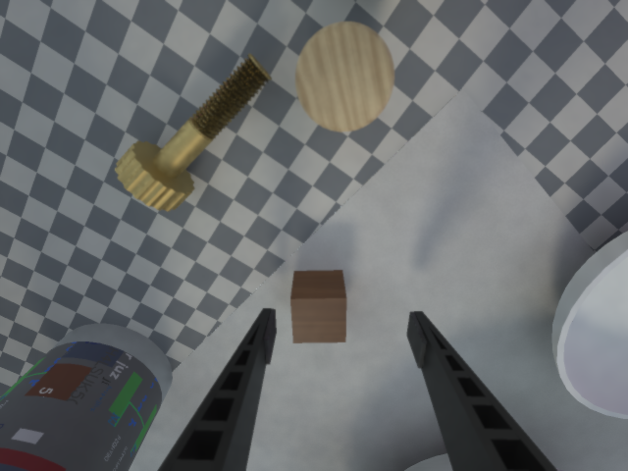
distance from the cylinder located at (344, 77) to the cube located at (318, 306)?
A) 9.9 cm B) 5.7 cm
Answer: A
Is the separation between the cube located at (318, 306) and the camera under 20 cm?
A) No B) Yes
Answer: B
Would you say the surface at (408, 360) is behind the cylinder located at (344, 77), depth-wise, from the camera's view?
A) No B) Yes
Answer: B
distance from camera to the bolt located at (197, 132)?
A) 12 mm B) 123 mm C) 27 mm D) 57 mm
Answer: B
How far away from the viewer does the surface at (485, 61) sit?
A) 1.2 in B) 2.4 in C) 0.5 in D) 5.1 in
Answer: D
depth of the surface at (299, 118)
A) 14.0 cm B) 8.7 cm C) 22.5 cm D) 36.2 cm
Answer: A
